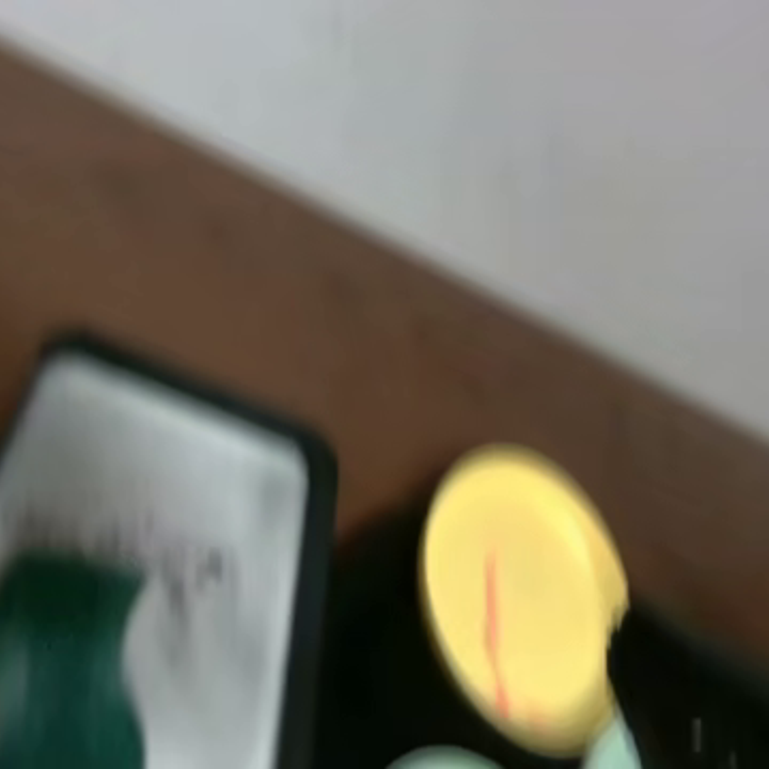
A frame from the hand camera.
What distance is the yellow plate at pixel 526,584 from the robot's fingertips? (in metres) Number only.
0.44

